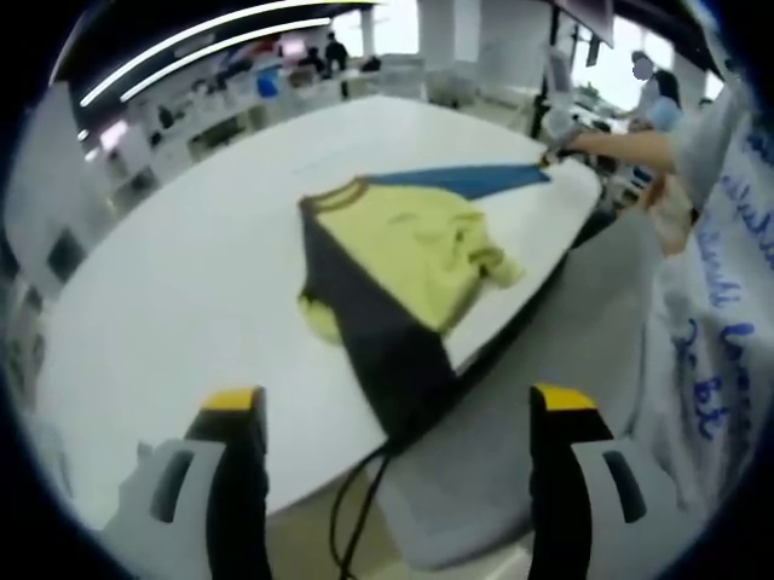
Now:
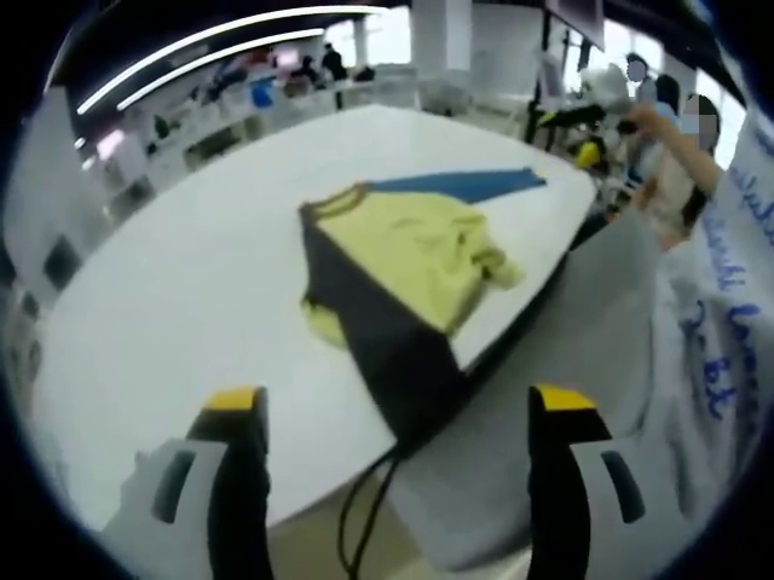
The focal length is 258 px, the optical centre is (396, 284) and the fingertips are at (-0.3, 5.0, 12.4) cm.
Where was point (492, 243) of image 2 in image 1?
[490, 241]
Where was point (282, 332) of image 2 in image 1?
[280, 328]
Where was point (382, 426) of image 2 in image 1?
[373, 423]
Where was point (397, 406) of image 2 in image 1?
[389, 405]
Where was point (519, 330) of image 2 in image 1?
[515, 329]
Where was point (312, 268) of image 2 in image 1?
[310, 264]
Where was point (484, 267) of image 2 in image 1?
[481, 265]
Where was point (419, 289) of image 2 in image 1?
[414, 287]
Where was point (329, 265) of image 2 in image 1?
[327, 260]
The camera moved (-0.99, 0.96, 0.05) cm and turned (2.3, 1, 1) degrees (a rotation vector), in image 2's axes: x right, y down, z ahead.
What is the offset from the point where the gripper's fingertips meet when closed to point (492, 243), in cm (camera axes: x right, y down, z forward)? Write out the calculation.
In image 1: (490, 241)
Lens distortion: small
Without the rotation = (490, 241) rotated by (-2.3, -1, -1) degrees = (484, 250)
Disparity in x = 484 - 492 = -8 px, too small to triangulate
Depth ≈ 32.7 cm
Right of the camera ≈ 12.9 cm
Down from the camera ≈ -5.5 cm
Offset = (right, down, depth) - fingertips = (12.9, -5.5, 32.7) - (-0.3, 5.0, 12.4) = (13.2, -10.5, 20.3) cm
Between the fingers? no
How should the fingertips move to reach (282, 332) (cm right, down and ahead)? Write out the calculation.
In image 1: (280, 328)
Lens distortion: small
Without the rotation = (280, 328) rotated by (-2.3, -1, -1) degrees = (274, 341)
Disparity in y = 341 - 332 = 9 px, too small to triangulate
Depth ≈ 29.6 cm
Right of the camera ≈ -14.3 cm
Down from the camera ≈ 6.0 cm
Offset = (right, down, depth) - fingertips = (-14.3, 6.0, 29.6) - (-0.3, 5.0, 12.4) = (-14.0, 1.0, 17.2) cm
Between the fingers? no
